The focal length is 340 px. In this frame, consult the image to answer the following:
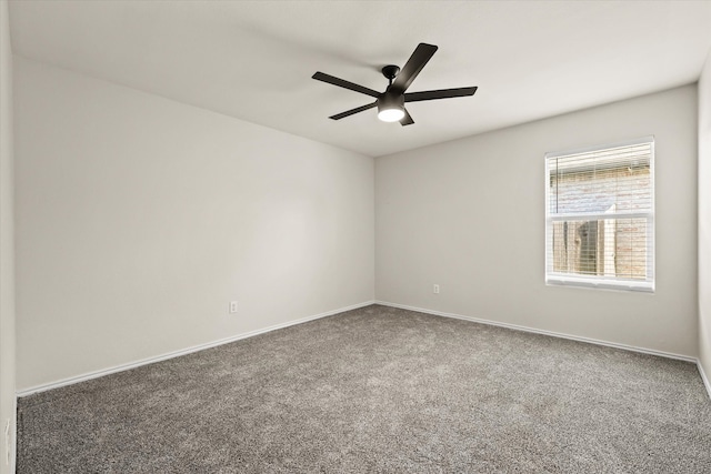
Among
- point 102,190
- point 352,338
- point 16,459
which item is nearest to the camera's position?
point 16,459

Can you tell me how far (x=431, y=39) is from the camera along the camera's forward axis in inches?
91.0

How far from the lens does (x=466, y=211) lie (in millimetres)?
4582

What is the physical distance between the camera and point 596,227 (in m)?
3.66

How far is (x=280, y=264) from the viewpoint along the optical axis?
428 cm

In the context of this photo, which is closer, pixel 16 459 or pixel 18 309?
pixel 16 459

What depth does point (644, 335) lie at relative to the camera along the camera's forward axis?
329 cm

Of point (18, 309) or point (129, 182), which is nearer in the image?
point (18, 309)

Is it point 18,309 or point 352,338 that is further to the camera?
point 352,338

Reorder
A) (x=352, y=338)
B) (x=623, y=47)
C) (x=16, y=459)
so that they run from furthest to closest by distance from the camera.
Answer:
(x=352, y=338) > (x=623, y=47) > (x=16, y=459)

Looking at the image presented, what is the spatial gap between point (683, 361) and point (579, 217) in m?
1.59

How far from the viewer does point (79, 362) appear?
2729 mm

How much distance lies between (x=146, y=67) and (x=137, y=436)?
8.72 feet

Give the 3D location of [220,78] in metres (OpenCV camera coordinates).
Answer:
(-1.16, -1.36, 2.87)

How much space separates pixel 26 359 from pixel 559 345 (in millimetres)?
4704

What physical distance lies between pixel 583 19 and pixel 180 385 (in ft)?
12.6

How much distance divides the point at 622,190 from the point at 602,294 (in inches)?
43.6

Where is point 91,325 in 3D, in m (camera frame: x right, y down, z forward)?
(-2.20, 0.74, 2.79)

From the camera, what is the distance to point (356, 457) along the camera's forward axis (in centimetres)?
179

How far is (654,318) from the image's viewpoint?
324 cm

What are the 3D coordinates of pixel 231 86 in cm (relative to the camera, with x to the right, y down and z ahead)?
(-111, -136, 302)

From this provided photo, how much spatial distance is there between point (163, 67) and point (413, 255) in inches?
152

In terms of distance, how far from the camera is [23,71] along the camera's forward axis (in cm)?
250
